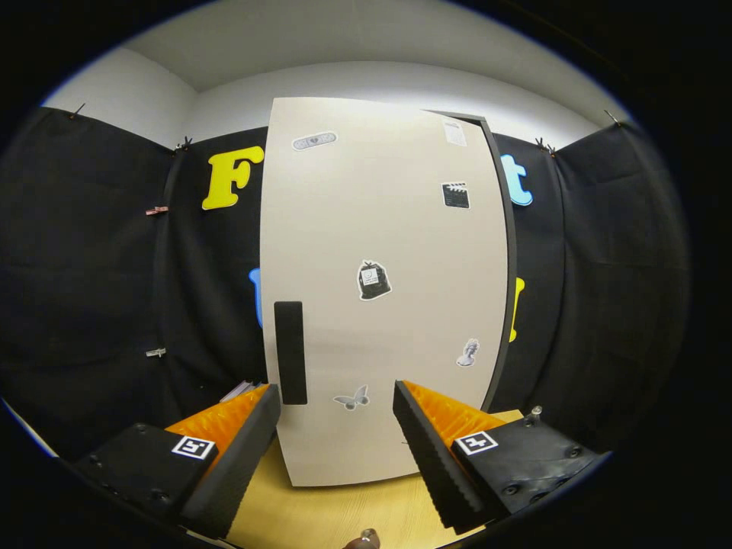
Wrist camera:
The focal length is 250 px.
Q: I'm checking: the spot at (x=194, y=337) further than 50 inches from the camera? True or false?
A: False.
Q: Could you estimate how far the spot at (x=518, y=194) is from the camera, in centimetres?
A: 90.0 centimetres.
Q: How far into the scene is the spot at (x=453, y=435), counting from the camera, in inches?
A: 3.3 inches.
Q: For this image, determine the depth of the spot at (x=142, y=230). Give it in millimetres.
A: 759 millimetres.
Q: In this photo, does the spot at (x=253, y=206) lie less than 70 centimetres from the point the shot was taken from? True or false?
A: False.
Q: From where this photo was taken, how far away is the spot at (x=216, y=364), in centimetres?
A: 88.3 centimetres.
